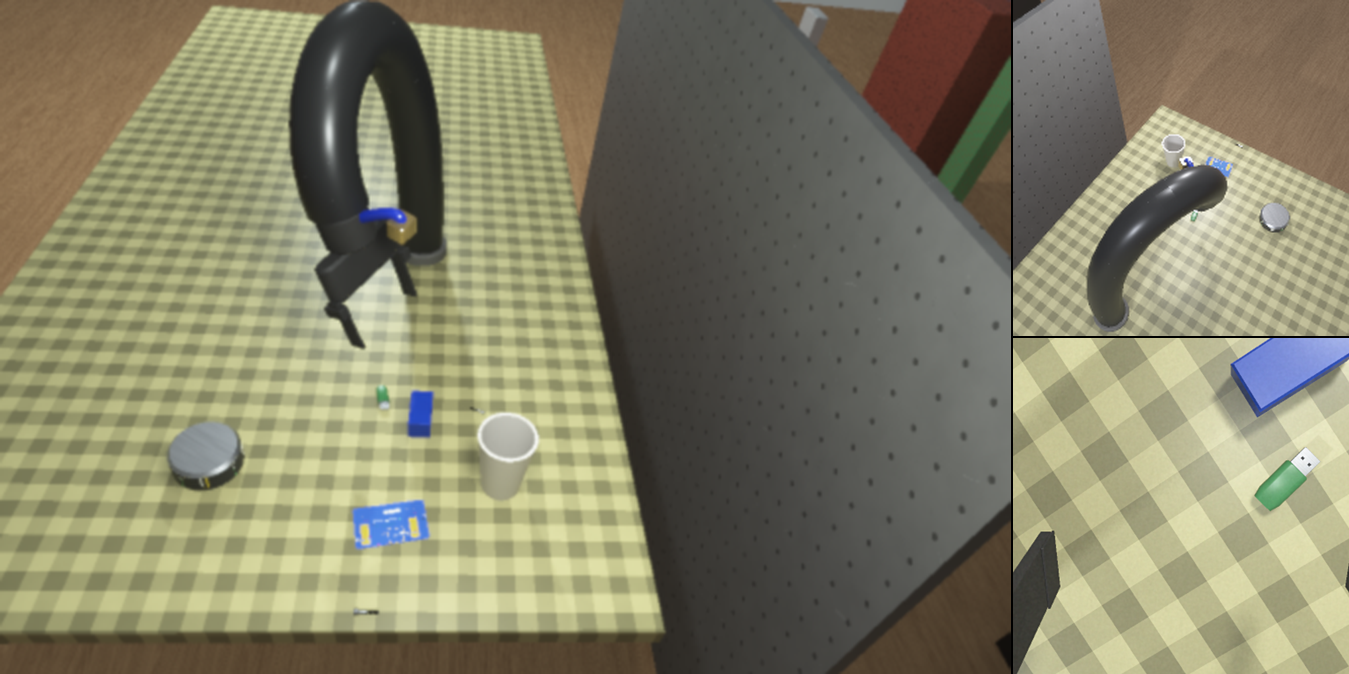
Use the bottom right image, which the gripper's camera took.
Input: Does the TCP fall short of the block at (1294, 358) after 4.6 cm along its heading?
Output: Yes.
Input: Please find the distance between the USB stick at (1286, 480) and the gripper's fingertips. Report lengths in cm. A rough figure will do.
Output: 11 cm, roughly.
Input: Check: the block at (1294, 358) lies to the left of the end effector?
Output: No.
